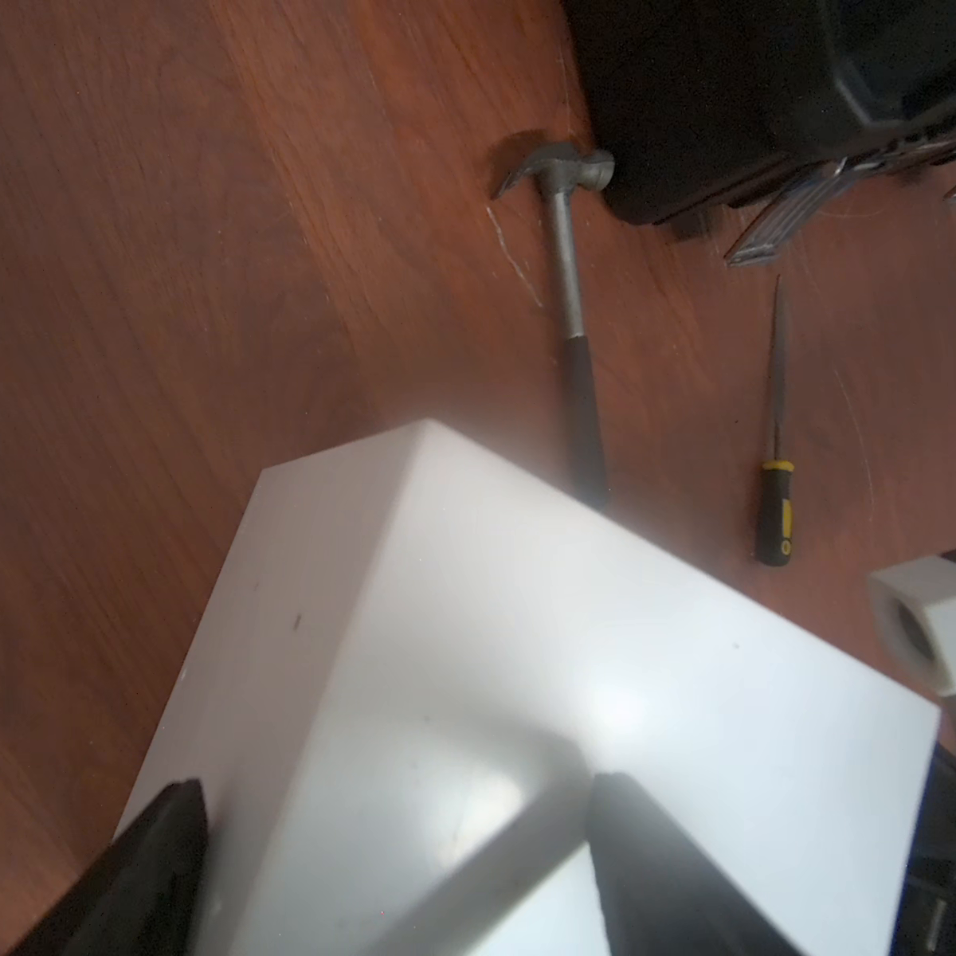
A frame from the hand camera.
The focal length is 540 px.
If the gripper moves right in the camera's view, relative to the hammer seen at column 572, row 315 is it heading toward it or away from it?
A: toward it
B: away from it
A

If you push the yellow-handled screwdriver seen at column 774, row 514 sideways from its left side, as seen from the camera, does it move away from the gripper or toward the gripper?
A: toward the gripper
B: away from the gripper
B

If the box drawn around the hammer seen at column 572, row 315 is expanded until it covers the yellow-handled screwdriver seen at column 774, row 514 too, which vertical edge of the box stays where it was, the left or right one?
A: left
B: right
A

